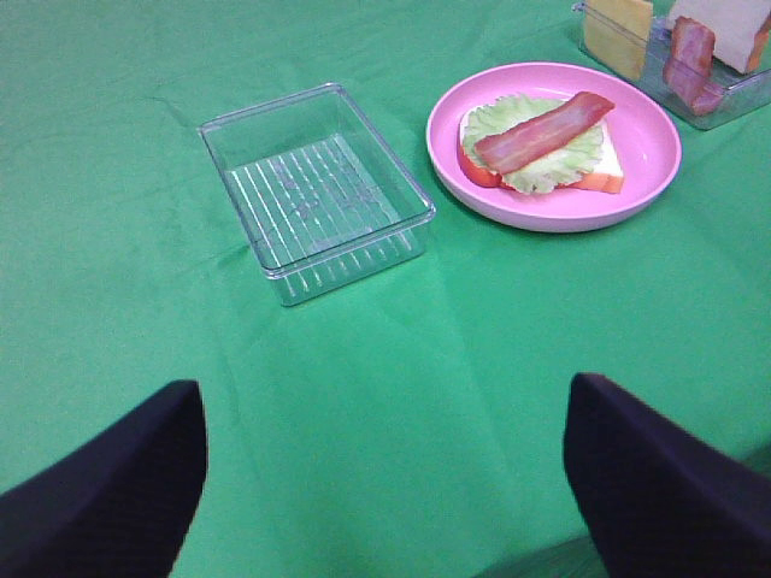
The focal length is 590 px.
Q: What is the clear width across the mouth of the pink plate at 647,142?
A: around 8 inches
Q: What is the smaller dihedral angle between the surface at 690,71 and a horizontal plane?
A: around 78 deg
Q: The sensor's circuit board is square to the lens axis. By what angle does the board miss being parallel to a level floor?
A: around 37 deg
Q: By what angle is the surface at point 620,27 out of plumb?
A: around 3 deg
